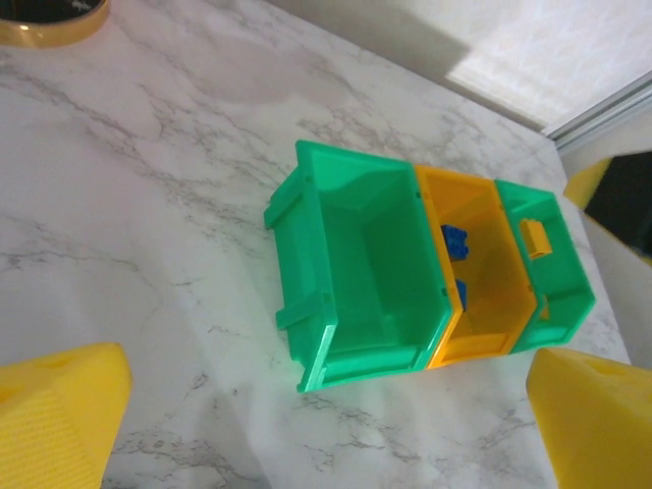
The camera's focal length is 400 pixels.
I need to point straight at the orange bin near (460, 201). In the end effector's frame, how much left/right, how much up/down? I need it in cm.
Shift 14.3 centimeters to the right and 10.3 centimeters down.

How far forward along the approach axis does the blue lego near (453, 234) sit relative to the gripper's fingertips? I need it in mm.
Approx. 278 millimeters.

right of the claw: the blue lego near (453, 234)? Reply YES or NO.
YES

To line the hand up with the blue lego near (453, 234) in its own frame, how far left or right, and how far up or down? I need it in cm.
To center the blue lego near (453, 234) on the tool axis, the gripper moves 12.1 centimeters to the right and 11.3 centimeters down.

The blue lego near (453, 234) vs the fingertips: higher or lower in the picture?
In the picture, the blue lego near (453, 234) appears higher than the fingertips.

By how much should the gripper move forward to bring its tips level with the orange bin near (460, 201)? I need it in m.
0.338 meters along the approach axis.

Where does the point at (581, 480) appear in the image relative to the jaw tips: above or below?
The point at (581, 480) appears below the jaw tips in the image.

